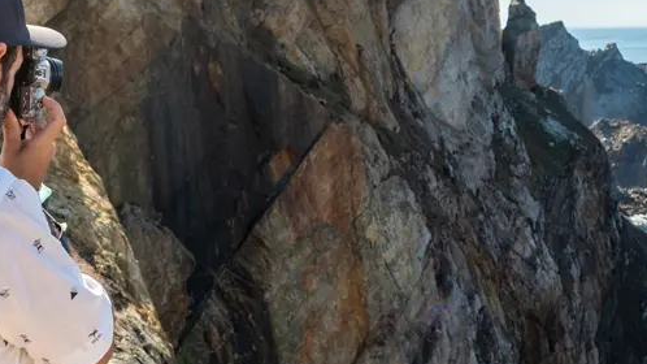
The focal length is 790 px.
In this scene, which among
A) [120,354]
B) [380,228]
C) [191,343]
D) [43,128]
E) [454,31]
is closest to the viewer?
[43,128]

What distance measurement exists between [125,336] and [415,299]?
1739cm

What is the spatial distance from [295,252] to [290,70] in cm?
692

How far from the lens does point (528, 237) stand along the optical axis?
4217cm

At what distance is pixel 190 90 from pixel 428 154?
542 inches

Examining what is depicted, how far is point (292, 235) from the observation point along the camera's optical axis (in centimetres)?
2593

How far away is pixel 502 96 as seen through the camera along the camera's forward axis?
49189mm

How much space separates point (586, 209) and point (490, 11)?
14.9m

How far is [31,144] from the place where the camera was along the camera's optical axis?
11.7 feet

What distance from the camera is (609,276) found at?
5539 cm

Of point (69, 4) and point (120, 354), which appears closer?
point (120, 354)

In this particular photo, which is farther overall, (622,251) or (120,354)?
(622,251)

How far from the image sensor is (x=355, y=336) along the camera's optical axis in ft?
88.6

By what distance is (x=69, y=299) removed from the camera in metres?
2.96

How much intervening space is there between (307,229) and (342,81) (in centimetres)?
724

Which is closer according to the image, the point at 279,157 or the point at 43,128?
the point at 43,128

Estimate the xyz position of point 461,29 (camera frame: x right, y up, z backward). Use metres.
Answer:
(7.64, 8.46, -43.71)

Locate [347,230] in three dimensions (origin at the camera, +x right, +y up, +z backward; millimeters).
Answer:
(800, -1630, -27012)

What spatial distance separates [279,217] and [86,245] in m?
11.1

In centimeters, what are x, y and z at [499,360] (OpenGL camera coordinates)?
(747, -757, -3468)

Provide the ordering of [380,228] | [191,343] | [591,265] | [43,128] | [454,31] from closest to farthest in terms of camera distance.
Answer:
[43,128]
[191,343]
[380,228]
[454,31]
[591,265]

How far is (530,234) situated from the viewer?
4252 centimetres

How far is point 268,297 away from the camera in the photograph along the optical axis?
2528 cm
